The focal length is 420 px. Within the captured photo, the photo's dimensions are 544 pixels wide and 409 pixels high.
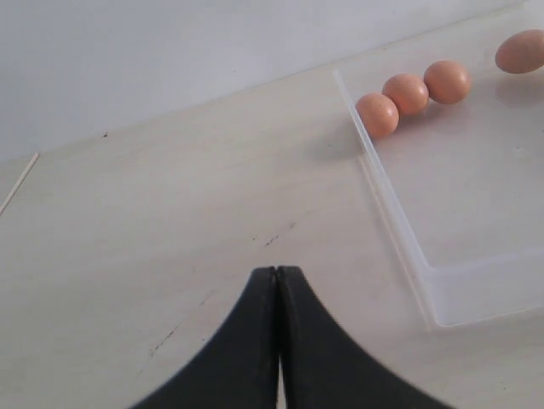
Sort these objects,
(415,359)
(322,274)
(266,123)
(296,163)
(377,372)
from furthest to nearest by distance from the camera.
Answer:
(266,123) > (296,163) > (322,274) > (415,359) > (377,372)

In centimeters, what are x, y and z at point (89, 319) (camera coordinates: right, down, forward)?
(-15.3, 9.6, 35.8)

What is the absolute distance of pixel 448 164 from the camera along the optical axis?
38.9cm

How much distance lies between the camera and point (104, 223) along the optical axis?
0.464m

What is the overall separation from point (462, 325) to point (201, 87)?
1.682 feet

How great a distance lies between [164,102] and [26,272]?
0.331m

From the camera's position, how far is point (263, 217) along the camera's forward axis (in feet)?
1.318

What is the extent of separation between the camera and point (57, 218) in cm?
50.1

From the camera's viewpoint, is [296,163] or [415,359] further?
[296,163]

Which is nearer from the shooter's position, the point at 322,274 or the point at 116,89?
the point at 322,274

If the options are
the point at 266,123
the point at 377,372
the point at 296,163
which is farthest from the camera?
the point at 266,123

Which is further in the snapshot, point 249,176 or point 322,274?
point 249,176

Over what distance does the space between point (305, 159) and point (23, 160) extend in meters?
0.482

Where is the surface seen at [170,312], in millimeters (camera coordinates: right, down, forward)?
(-81, 85, 340)

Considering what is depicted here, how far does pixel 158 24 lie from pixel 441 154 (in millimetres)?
423

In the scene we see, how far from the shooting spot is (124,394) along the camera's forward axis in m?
0.294

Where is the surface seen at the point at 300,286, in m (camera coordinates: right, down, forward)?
(0.007, 0.020, 0.105)

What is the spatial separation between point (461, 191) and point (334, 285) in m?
0.139

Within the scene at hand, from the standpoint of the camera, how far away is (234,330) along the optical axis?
84 mm

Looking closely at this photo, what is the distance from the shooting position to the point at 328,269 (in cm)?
33.2

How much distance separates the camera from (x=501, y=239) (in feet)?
1.021

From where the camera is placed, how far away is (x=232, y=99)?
2.132ft

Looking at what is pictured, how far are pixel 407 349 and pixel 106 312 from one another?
0.789 feet
